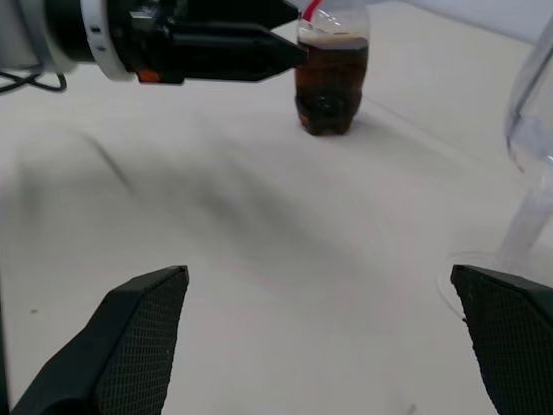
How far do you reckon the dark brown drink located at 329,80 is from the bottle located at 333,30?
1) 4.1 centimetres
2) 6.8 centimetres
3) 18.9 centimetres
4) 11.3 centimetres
1

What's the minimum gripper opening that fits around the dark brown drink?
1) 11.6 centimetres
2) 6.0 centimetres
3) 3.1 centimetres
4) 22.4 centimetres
2

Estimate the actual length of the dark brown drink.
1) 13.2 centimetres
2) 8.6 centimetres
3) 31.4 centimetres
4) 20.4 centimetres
2

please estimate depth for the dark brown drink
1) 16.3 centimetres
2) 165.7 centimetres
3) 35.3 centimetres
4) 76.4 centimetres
3

